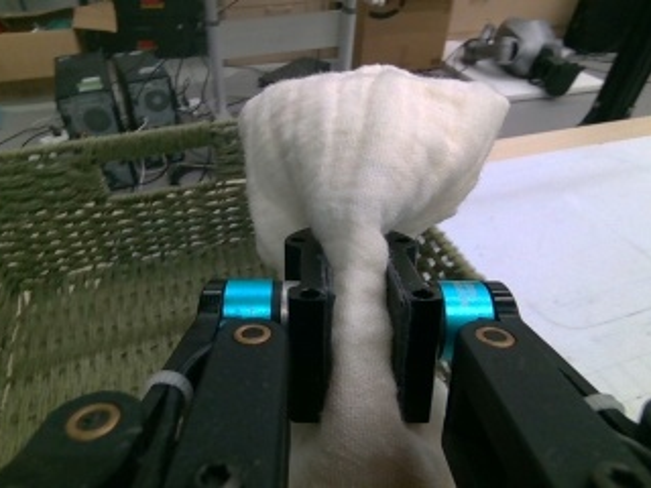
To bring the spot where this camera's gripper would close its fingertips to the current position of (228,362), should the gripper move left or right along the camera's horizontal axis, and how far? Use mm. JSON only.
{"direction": "left", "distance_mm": 18}

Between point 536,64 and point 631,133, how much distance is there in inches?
77.07

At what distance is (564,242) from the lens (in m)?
0.421

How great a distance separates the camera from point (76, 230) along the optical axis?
317 mm

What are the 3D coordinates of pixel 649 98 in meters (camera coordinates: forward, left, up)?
(2.370, -1.688, 0.758)

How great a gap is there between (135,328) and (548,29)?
8.930 feet

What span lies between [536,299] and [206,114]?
70.23 inches

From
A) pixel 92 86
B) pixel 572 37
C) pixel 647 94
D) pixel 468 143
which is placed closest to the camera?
pixel 468 143

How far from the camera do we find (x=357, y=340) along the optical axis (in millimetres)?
89

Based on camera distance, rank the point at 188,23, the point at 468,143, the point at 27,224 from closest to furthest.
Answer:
1. the point at 468,143
2. the point at 27,224
3. the point at 188,23

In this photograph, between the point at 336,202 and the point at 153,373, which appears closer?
the point at 336,202

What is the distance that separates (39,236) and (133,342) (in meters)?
0.106

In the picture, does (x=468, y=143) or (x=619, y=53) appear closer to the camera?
(x=468, y=143)

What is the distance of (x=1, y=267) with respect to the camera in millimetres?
303

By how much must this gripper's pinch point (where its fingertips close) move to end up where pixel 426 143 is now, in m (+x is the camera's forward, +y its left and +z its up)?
(0.012, -0.024, 0.036)

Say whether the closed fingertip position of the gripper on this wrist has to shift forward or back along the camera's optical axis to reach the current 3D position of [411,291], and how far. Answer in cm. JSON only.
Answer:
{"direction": "back", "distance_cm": 3.1}

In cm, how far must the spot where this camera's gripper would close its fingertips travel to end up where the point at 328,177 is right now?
2.5

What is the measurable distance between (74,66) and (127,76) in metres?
0.180

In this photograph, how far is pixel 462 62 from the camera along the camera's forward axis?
2.553 meters

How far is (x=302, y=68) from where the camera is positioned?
7.562ft

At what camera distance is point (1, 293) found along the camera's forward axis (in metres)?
0.292

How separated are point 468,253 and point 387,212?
0.310 meters

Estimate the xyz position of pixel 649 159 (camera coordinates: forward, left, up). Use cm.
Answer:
(55.2, -39.3, 10.3)

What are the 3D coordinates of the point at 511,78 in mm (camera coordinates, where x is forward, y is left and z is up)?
(2382, -985, 880)

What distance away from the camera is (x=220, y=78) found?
1.744m

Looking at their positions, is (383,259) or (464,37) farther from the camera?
(464,37)

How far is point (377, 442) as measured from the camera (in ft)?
0.266
